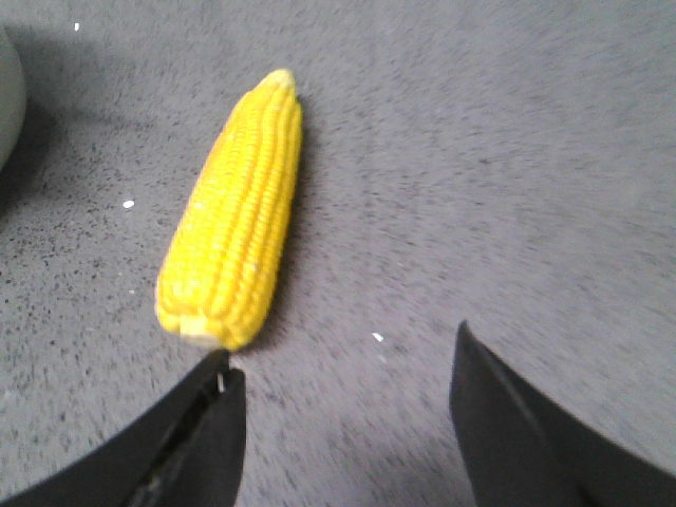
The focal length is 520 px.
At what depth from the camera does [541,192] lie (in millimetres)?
307

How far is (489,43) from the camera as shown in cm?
39.2

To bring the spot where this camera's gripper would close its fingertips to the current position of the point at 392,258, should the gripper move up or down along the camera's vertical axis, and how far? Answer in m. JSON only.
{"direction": "up", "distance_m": 0.023}

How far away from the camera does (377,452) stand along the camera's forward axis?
8.85 inches

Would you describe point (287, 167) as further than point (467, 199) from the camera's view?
No

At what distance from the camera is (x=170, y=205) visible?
304 millimetres

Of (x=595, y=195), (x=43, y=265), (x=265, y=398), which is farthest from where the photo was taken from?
(x=595, y=195)

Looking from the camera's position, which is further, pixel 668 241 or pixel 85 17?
pixel 85 17

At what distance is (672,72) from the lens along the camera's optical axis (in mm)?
370

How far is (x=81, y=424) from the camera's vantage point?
0.765 feet

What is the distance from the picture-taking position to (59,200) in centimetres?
30.7

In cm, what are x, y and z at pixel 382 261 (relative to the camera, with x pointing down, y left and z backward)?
(1.1, -2.6, -28.1)

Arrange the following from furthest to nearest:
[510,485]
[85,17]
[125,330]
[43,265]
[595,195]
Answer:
[85,17], [595,195], [43,265], [125,330], [510,485]

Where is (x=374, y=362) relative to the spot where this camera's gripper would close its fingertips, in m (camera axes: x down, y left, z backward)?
(0.026, -0.016, -0.131)

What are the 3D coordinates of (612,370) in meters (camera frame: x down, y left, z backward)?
(0.060, -0.129, -0.244)

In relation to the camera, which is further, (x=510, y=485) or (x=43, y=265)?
(x=43, y=265)

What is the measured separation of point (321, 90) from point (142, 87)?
4.95 inches

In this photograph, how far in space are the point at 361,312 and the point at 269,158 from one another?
9.1 centimetres

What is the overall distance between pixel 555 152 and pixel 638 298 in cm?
10.4

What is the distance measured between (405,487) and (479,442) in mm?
136

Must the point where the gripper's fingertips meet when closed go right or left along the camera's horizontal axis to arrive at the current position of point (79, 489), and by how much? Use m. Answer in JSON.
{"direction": "left", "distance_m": 0.035}

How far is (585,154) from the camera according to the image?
324 mm

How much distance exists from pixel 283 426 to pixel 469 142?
20.7 centimetres

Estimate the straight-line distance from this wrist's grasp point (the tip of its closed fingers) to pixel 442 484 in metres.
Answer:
0.13

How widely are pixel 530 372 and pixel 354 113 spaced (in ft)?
0.65

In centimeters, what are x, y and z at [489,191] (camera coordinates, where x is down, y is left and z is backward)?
(-2.9, -9.2, -30.8)

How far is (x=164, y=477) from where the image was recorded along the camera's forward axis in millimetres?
71
